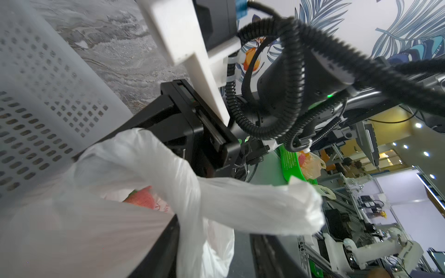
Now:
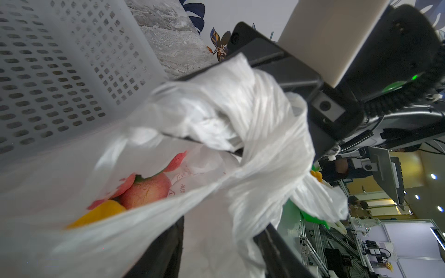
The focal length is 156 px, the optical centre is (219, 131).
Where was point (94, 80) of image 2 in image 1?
[53, 118]
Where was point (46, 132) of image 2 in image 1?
[13, 184]
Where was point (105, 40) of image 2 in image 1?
[53, 79]
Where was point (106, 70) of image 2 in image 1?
[63, 107]
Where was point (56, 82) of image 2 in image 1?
[13, 131]
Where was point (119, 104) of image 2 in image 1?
[84, 136]
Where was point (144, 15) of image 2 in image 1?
[98, 31]
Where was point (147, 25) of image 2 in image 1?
[104, 41]
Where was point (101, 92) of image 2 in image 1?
[64, 129]
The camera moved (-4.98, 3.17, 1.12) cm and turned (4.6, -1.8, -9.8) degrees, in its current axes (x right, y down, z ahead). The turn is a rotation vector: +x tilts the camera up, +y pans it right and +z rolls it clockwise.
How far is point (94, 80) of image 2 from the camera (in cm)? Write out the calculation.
In image 1: (53, 118)
Lens distortion: small
Corrected for the turn = (53, 118) rotated by (-4.6, 1.8, 9.8) degrees = (68, 104)
Disparity in x = 68 - 94 = -26 px
Pixels from centre = 68 - 219 = -151 px
Depth = (focal length * move right - pixels from centre * move ahead) / disparity = (156 * (-4.98) - (-151) * 1.12) / (-26) = (-776.88 - (-169.12)) / (-26) = -607.76 / (-26) = 23.4 cm
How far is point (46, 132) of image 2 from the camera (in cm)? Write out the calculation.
In image 1: (13, 184)
Lens distortion: small
Corrected for the turn = (13, 184) rotated by (-4.6, 1.8, 9.8) degrees = (15, 161)
Disparity in x = 15 - 46 = -31 px
Pixels from centre = 15 - 219 = -204 px
Depth = (focal length * move right - pixels from centre * move ahead) / disparity = (156 * (-4.98) - (-204) * 1.12) / (-31) = (-776.88 - (-228.48)) / (-31) = -548.4 / (-31) = 17.7 cm
